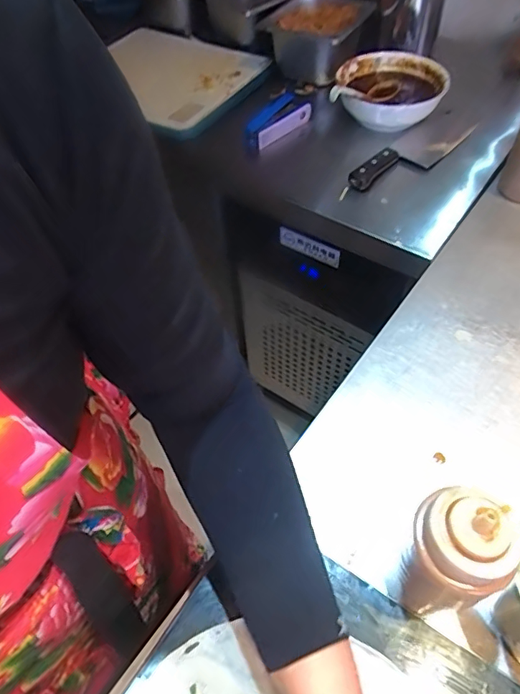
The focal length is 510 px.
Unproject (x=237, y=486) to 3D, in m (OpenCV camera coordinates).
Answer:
(-0.015, 0.088, 0.325)

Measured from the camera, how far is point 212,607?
413 millimetres

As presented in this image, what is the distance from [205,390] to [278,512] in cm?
9.4

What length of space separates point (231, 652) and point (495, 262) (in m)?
0.539

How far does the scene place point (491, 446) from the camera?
0.518 meters

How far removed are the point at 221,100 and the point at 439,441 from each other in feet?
2.470

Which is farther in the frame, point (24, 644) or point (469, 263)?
point (469, 263)

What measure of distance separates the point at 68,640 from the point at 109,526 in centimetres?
10.7

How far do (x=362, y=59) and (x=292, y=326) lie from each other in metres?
0.495

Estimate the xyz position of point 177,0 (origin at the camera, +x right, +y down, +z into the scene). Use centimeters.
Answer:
(-16.4, -68.9, 98.7)

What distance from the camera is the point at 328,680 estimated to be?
0.286 meters

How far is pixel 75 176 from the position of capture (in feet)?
0.638

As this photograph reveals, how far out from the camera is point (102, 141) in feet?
0.653

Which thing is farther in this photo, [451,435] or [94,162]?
[451,435]

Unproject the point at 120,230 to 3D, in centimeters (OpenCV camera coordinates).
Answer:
(-6.2, -5.2, 22.4)

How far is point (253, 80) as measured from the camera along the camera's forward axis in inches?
36.57

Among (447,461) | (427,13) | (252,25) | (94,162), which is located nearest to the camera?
(94,162)

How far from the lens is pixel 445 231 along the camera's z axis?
2.520 ft

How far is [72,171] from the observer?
0.192 meters

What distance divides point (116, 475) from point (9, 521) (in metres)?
0.220

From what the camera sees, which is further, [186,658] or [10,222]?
[186,658]

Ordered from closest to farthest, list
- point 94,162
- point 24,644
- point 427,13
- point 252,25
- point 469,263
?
point 94,162, point 24,644, point 469,263, point 427,13, point 252,25

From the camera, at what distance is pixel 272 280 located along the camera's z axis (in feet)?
3.134
